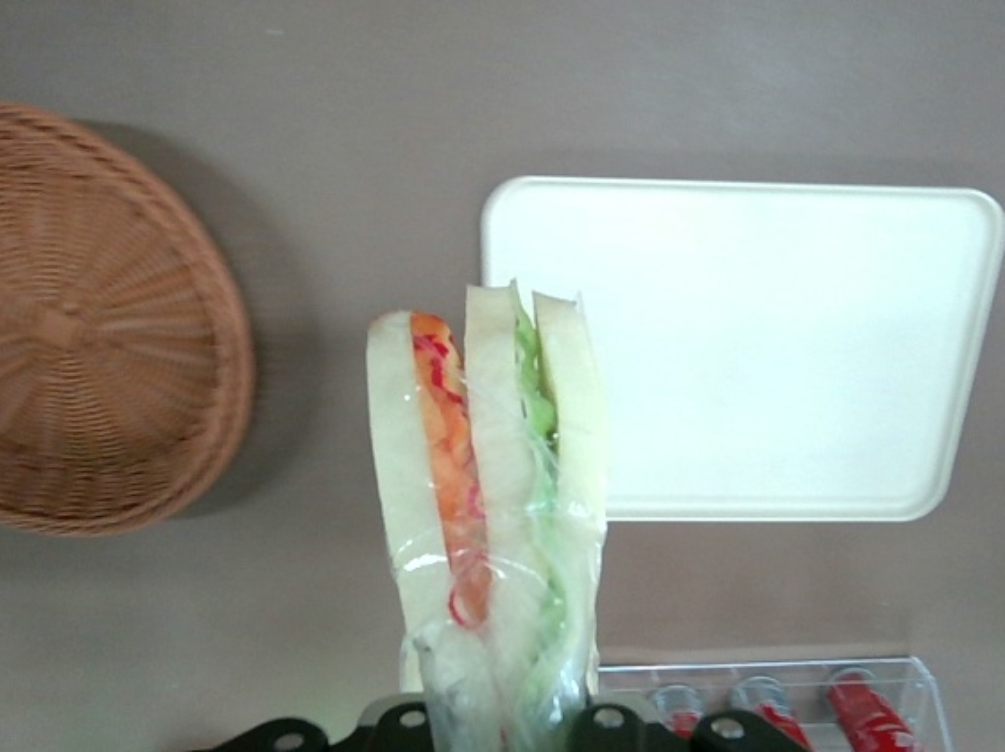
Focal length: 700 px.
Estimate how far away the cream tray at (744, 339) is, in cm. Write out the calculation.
Actual span ≈ 26.8 cm
Edge pixels: (735, 520), (745, 183)
Span in the image = √((745 - 735)² + (520 - 183)²) = 337 px
Depth = focal length · actual span / span in the image = 700 · 26.8 / 337 = 55.7 cm
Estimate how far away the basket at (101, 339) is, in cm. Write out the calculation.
Actual span ≈ 26.4 cm
Edge pixels: (123, 153), (123, 530)
Span in the image = 530 - 153 = 377 px
Depth = focal length · actual span / span in the image = 700 · 26.4 / 377 = 49.0 cm
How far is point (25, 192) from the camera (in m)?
0.464
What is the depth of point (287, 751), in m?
0.109
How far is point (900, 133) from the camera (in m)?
0.488
